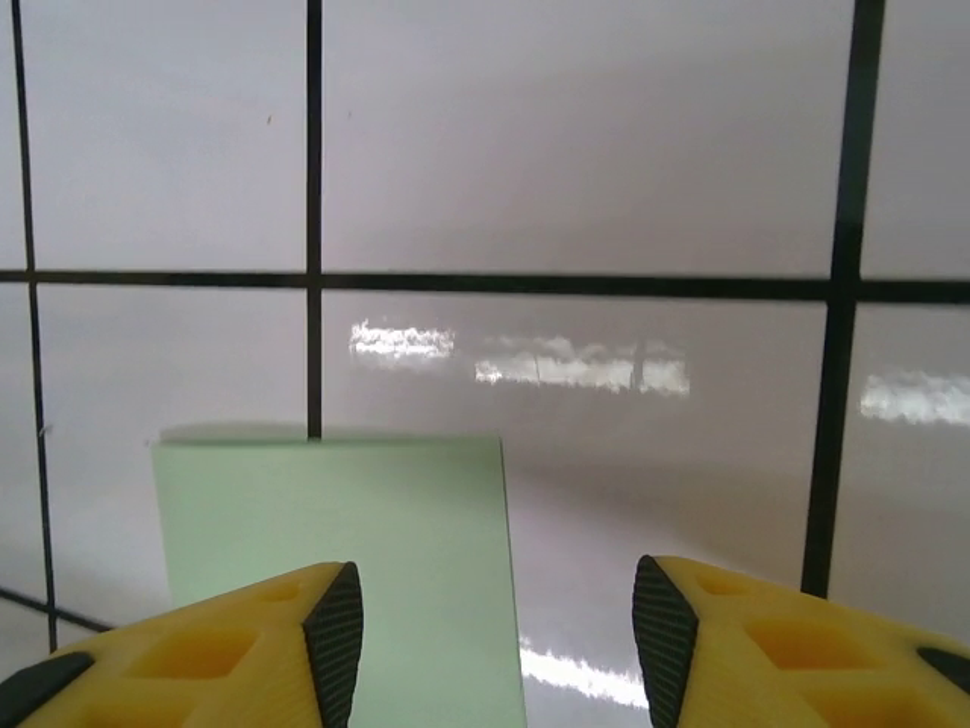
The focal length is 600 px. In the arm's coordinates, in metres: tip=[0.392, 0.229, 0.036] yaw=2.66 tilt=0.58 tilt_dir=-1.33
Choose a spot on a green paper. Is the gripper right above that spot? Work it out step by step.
Green paper: pixel (413, 508)
Where the gripper would land: (544, 546)
Gap right in the image ≈ -0.029 m
Gap up in the image ≈ 0.005 m
Image right, in the arm's axes = (cos(yaw), sin(yaw)) = (cos(2.66), sin(2.66)) = (-0.886, 0.463)
Image up, in the arm's axes = (-sin(yaw), cos(yaw)) = (-0.463, -0.886)
Move = gap right × image right + gap up × image up = -0.029 × (-0.886, 0.463) + 0.005 × (-0.463, -0.886) = (0.023, -0.018) m
Goal = tip + move = (0.392, 0.229) + (0.023, -0.018) = (0.415, 0.211) m
Length of the move = √(0.023² + (-0.018)²) = 0.029 m
Lined up (within 0.02 m)? 0.029 ≥ 0.02, so no
